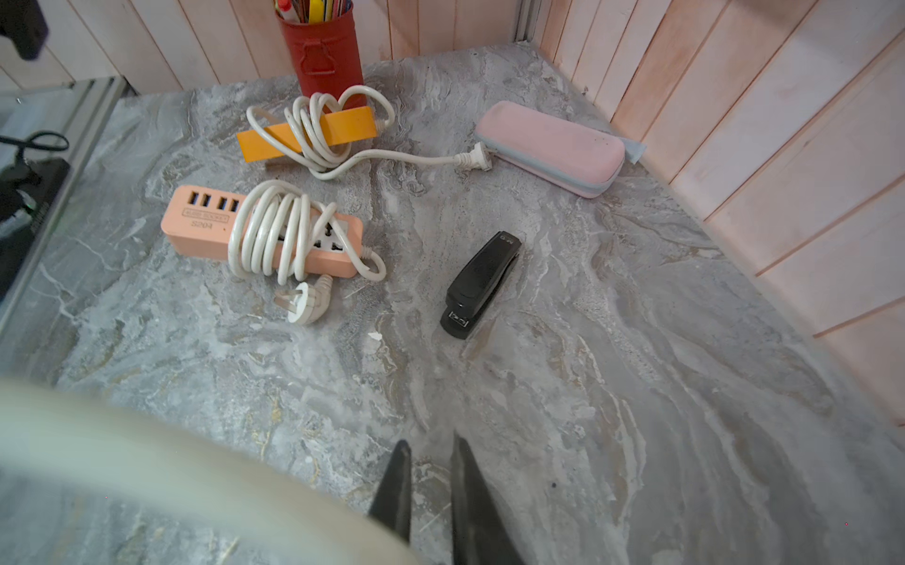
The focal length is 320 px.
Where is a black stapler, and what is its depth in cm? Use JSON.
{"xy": [481, 283], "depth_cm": 26.3}
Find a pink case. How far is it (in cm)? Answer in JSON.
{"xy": [548, 142], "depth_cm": 37.1}
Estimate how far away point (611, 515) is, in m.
0.216
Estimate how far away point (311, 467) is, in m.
0.233
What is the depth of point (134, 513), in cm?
21.9
